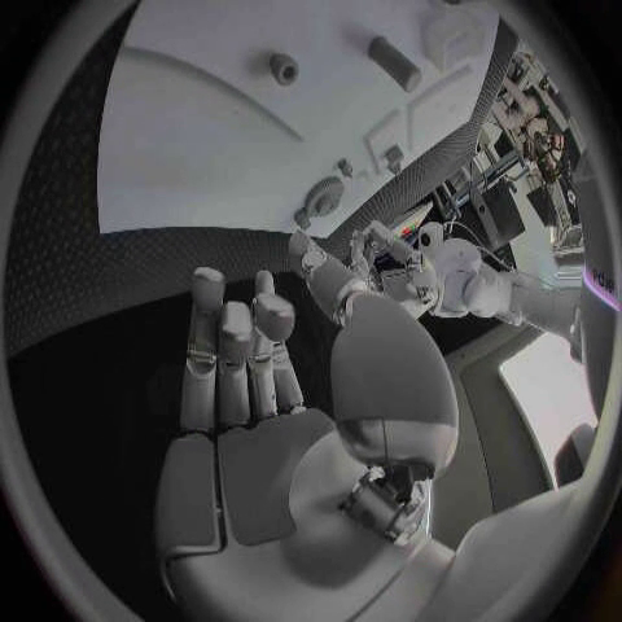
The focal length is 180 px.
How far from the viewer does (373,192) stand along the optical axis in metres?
0.302

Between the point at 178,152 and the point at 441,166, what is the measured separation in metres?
0.555

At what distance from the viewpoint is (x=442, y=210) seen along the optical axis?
94.4 centimetres

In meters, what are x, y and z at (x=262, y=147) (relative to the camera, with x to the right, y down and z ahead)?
(-0.037, -0.108, 0.117)

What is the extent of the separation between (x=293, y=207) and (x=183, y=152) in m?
0.152

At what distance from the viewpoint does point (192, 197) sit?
0.384 ft

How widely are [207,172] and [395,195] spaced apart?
427 millimetres

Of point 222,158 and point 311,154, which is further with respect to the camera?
point 311,154

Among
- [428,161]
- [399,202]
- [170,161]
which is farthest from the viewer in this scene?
[399,202]

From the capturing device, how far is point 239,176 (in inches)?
5.12

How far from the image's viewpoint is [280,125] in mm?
106

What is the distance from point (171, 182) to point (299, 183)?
0.443 feet

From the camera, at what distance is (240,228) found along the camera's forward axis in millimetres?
197

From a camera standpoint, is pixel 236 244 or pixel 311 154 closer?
pixel 311 154

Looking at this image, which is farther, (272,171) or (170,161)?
(272,171)

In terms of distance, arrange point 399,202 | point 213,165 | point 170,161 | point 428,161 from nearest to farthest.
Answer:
point 170,161 → point 213,165 → point 428,161 → point 399,202

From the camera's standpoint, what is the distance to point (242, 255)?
0.826 feet

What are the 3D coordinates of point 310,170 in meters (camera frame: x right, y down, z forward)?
(0.004, -0.125, 0.170)

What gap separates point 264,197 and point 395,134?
7.11 inches

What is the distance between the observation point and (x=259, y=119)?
9.4 centimetres

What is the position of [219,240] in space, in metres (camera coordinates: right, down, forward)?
(-0.107, -0.069, 0.191)

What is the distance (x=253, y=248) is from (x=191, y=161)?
0.162 metres

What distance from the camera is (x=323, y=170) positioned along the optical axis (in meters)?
0.179
